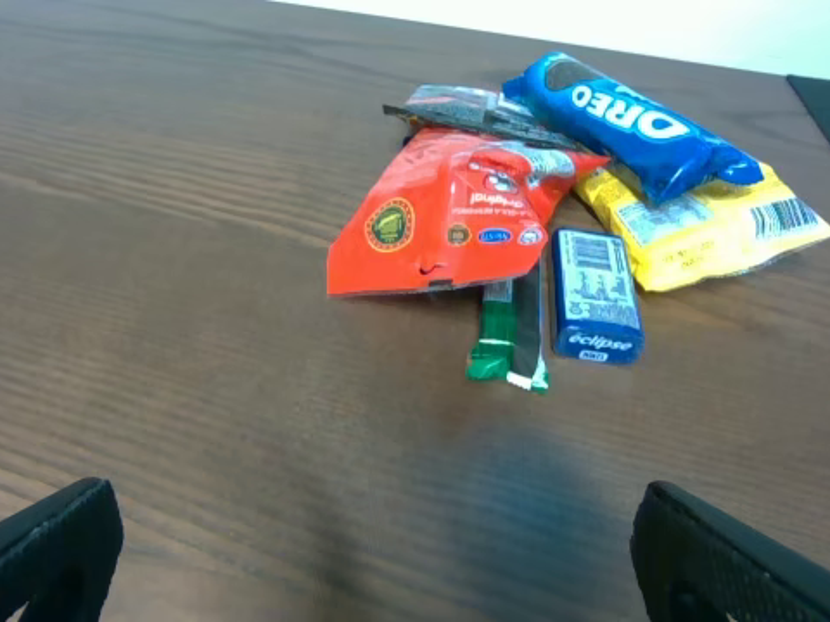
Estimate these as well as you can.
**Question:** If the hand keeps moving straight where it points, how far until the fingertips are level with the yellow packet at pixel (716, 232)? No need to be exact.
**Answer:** 8 in.

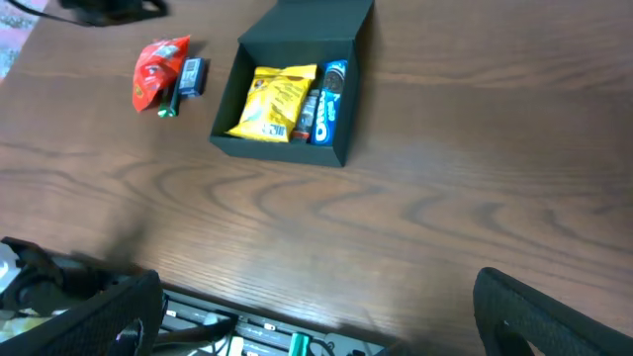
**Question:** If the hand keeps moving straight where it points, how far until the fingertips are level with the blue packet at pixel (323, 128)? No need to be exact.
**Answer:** 15 in.

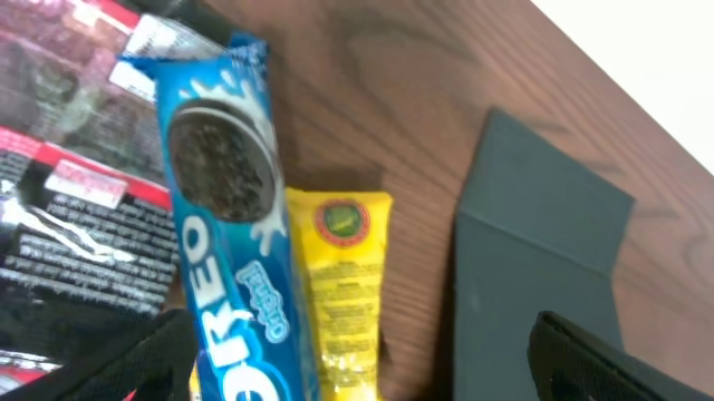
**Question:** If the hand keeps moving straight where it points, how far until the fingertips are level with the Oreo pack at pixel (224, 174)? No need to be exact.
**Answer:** 2 in.

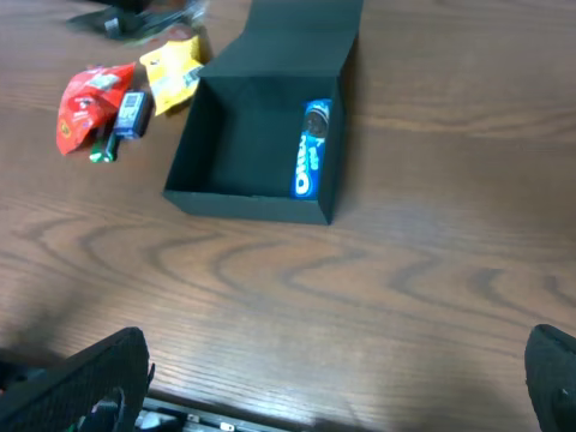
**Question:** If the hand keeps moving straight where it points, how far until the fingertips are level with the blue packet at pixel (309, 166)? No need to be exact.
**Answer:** 16 in.

